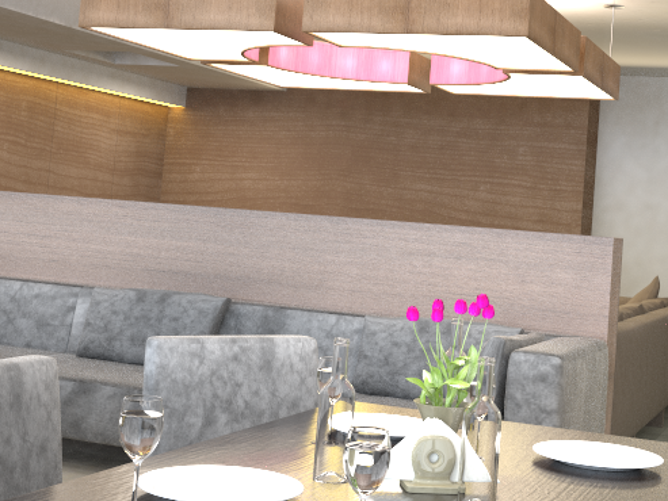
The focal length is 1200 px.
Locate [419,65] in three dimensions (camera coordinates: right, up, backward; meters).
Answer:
(0.56, 1.22, -7.85)

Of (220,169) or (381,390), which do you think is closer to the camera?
(381,390)

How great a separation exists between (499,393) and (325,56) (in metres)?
4.13

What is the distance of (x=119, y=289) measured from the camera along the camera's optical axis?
515 cm

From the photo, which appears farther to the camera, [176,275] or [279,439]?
[176,275]

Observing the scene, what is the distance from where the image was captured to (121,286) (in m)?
5.41

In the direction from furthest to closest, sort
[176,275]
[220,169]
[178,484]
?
[220,169] > [176,275] > [178,484]

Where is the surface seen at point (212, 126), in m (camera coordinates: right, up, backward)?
(-1.20, 1.23, -11.91)

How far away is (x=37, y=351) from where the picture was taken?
522cm

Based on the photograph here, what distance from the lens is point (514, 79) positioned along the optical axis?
23.1 ft

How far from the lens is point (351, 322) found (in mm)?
4803

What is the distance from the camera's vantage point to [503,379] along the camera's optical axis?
398cm

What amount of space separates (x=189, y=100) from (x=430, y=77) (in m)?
4.88

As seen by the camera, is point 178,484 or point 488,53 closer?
point 178,484

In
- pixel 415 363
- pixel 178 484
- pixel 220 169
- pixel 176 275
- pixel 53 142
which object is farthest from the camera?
pixel 220 169

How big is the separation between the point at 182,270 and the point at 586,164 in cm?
600

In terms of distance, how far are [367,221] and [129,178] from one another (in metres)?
6.98

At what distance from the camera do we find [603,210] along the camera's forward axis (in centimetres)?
1087

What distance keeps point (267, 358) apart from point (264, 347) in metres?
0.02

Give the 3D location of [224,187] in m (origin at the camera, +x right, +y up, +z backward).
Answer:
(-1.07, 0.62, -11.85)

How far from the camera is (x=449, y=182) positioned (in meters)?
10.9

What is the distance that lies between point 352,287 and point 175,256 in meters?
0.84

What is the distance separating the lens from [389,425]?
7.25 ft
